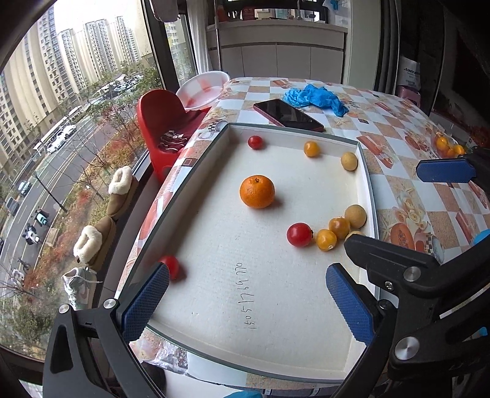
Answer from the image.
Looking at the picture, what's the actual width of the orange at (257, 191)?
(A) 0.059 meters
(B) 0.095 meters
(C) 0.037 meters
C
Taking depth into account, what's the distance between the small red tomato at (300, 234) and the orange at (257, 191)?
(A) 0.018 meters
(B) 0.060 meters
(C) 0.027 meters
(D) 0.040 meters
B
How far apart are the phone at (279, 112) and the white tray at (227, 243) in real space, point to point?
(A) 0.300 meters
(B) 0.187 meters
A
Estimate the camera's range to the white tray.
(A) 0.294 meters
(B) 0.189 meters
B
